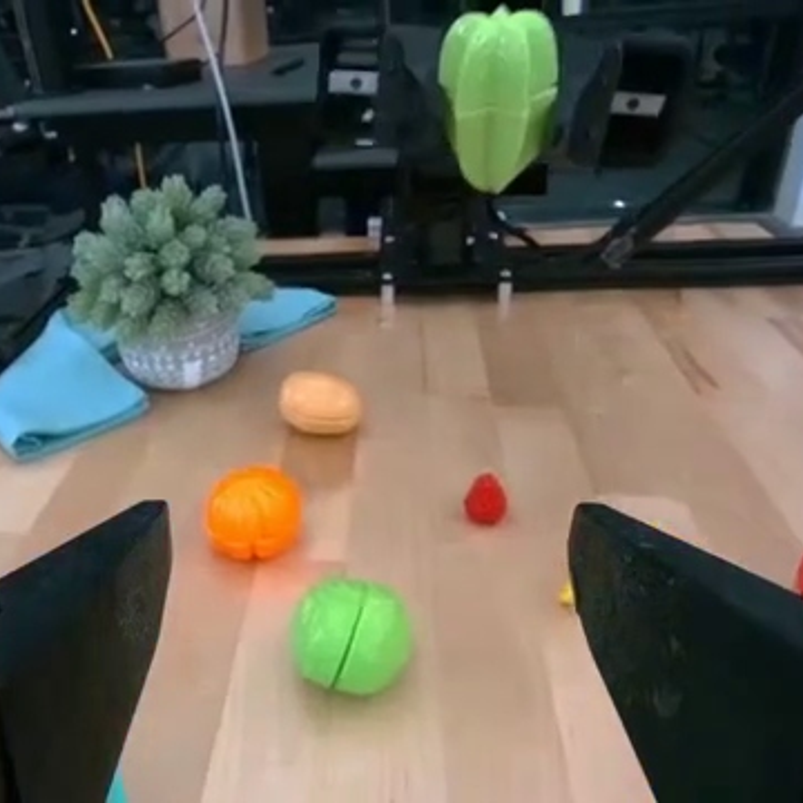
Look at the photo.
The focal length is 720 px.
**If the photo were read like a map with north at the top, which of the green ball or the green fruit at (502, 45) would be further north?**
the green fruit

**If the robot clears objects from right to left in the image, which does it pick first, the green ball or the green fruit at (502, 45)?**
the green fruit

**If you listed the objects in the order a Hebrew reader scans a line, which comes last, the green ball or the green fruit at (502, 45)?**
the green ball

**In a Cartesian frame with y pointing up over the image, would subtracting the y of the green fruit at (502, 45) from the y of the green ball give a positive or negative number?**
negative

